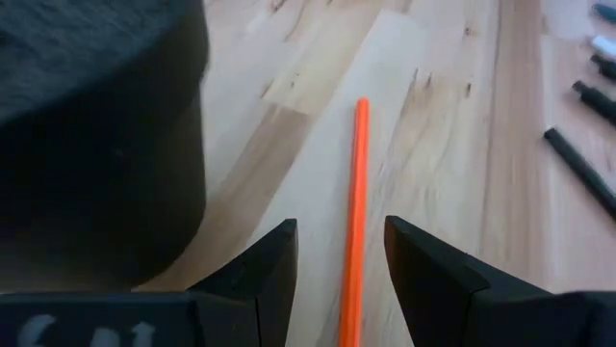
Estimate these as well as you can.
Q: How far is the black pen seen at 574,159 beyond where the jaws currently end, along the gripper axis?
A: Approximately 7.2 centimeters.
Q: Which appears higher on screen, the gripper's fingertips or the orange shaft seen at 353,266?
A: The gripper's fingertips are higher in the photo.
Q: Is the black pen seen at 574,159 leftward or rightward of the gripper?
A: Looks like right.
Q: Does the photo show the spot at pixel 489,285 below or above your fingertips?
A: In the photo, the spot at pixel 489,285 is below the fingertips.
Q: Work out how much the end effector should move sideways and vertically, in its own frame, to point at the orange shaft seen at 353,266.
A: It's 0.8 centimeters to the right and 2.6 centimeters down.
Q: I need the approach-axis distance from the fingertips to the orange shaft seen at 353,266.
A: About 1.6 centimeters along the axis.
